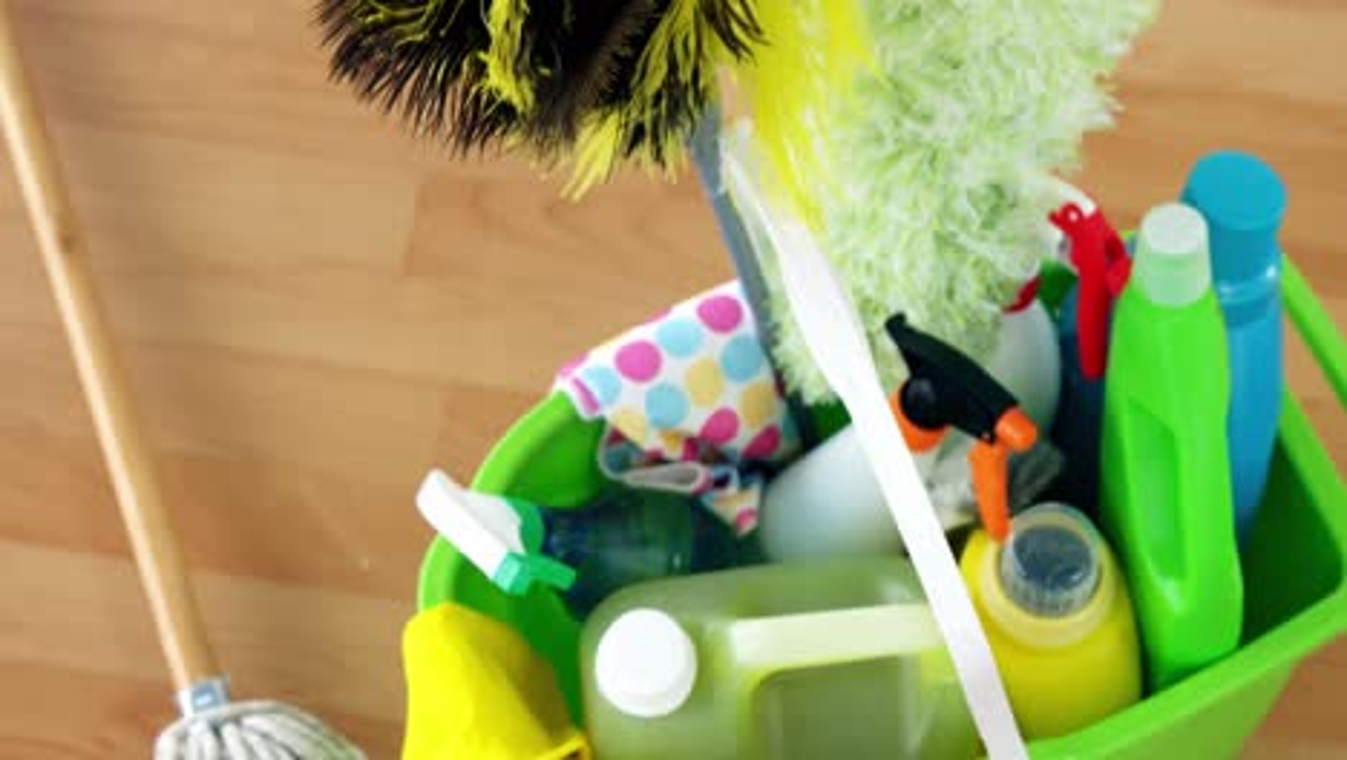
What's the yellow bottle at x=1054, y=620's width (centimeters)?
about 7.6 centimeters
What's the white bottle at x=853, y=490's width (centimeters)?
about 8.0 centimeters
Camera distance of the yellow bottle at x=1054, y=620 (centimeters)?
about 148.3 centimeters
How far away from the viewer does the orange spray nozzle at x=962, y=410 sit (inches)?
about 57.7 inches
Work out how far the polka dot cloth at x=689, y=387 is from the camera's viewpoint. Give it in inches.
about 63.7 inches
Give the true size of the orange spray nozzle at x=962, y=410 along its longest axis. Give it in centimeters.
about 12.7 centimeters
